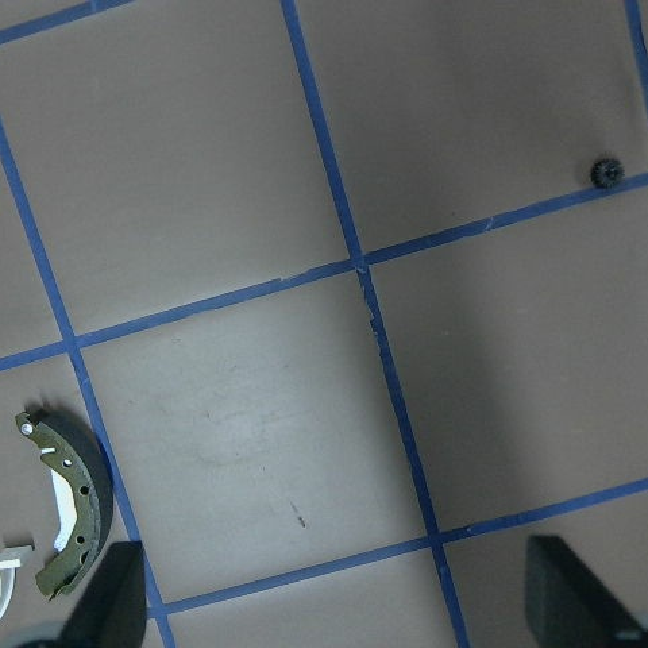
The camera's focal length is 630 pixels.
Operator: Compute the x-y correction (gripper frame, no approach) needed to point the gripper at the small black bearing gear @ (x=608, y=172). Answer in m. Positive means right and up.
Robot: [0.231, 0.138]
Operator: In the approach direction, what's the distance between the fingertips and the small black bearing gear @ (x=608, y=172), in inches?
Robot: 13.1
